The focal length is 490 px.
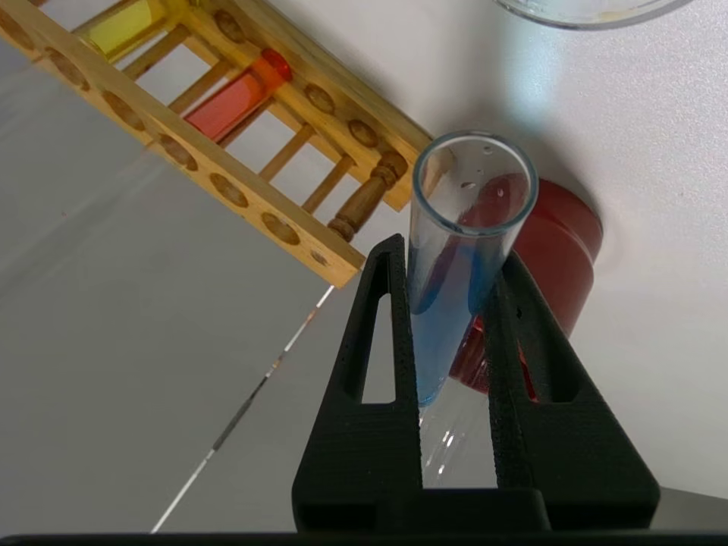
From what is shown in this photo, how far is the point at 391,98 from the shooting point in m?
0.253

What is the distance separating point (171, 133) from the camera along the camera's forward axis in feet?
0.731

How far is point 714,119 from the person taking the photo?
0.164 meters

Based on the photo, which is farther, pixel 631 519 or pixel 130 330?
pixel 130 330

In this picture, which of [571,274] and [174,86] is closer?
[571,274]

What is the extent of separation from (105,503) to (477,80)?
0.382 meters

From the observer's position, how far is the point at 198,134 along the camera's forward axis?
0.224m

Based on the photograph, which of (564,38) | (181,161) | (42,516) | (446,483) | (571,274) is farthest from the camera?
(446,483)

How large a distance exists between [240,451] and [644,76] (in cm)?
37.6

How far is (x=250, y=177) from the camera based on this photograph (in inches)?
8.88

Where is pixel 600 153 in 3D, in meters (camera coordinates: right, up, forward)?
(0.103, 0.052, 0.205)

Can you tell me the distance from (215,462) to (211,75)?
0.287m

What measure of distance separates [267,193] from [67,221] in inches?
10.32

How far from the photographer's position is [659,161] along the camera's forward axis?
0.190m

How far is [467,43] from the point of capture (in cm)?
20.0

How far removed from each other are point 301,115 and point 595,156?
0.539 ft

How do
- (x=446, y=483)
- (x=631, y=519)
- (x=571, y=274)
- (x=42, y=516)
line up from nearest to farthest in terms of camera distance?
1. (x=631, y=519)
2. (x=571, y=274)
3. (x=42, y=516)
4. (x=446, y=483)

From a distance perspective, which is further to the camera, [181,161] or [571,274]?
[181,161]

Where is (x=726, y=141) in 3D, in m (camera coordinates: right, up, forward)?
(0.133, 0.048, 0.167)

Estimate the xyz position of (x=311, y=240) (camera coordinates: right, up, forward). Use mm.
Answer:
(-24, 15, 231)

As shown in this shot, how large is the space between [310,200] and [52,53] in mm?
133

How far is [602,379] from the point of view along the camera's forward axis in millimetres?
369

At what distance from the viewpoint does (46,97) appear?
42.3 centimetres
